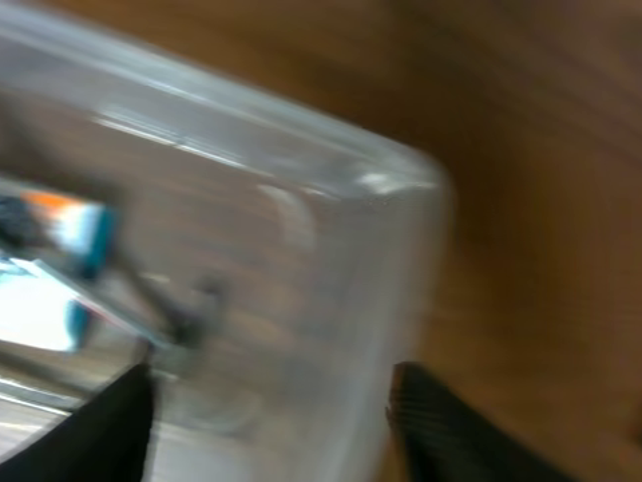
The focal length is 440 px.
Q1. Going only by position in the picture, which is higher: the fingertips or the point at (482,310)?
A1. The point at (482,310)

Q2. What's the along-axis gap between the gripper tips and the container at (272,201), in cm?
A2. 16.9 centimetres

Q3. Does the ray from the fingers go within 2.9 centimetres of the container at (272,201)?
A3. Yes

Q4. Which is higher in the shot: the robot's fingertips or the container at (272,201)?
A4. The container at (272,201)

